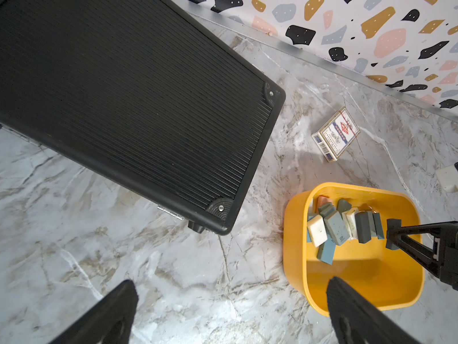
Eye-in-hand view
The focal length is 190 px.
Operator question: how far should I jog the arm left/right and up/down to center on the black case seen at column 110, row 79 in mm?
Left 124 mm, up 84 mm
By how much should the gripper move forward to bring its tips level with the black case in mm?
156 mm
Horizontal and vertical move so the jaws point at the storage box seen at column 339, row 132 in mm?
Right 194 mm, up 1 mm
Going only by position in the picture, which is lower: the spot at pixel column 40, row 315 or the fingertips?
The spot at pixel column 40, row 315
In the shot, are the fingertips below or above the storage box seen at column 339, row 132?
Below
